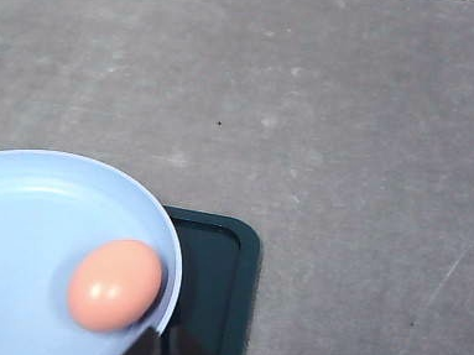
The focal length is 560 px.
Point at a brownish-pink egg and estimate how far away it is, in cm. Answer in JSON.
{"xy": [115, 285], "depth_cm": 28.6}
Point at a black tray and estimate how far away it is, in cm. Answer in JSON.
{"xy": [219, 246], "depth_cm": 35.8}
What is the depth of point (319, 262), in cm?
35.4
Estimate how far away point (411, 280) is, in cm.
34.4
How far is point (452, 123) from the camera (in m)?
0.461
